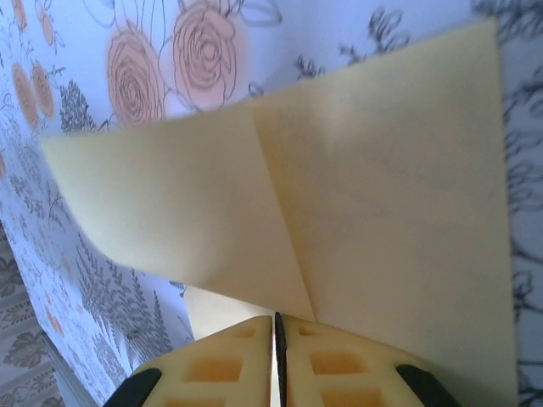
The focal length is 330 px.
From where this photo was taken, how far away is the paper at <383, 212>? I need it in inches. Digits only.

2.5

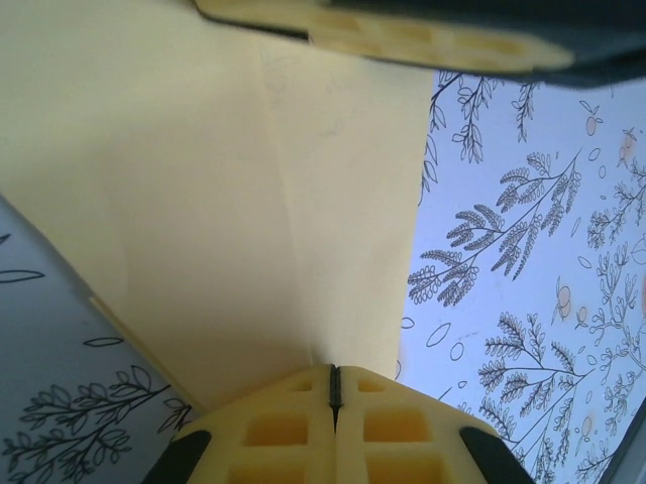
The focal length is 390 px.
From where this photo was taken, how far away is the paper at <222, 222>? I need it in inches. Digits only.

2.9

